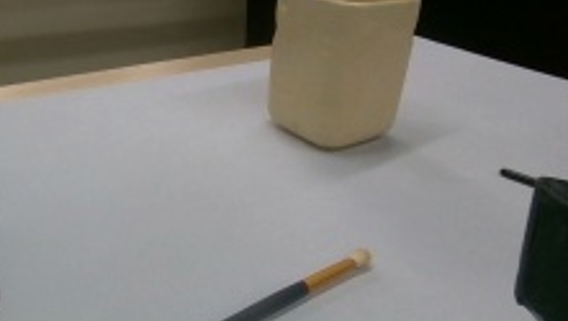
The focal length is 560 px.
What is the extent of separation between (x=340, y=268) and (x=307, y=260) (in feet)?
0.068

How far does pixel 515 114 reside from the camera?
1.794 ft

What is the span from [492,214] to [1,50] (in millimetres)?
1435

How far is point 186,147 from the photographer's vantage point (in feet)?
1.334

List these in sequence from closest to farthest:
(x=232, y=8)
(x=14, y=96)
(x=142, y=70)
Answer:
(x=14, y=96), (x=142, y=70), (x=232, y=8)

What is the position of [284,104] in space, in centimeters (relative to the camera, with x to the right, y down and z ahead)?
(-0.2, -4.3, 43.5)

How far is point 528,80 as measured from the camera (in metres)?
0.654

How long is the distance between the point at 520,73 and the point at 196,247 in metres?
0.515

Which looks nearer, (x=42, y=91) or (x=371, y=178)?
(x=371, y=178)

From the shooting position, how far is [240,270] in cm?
28.6

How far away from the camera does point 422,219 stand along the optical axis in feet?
1.168

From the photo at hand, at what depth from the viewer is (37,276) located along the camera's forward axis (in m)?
0.259

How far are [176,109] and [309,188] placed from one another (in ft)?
0.523

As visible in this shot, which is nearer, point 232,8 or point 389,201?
point 389,201

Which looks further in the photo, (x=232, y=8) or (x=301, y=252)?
(x=232, y=8)

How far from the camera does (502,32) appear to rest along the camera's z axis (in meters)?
1.178

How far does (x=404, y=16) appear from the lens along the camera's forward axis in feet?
1.341

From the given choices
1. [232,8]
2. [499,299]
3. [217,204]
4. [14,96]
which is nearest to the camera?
[499,299]

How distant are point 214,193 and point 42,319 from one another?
0.470ft

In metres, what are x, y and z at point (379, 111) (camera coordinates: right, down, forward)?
(0.069, -0.036, 0.434)

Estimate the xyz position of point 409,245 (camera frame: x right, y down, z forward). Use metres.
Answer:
(0.069, 0.048, 0.328)

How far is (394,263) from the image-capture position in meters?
0.311

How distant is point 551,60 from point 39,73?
1269 millimetres
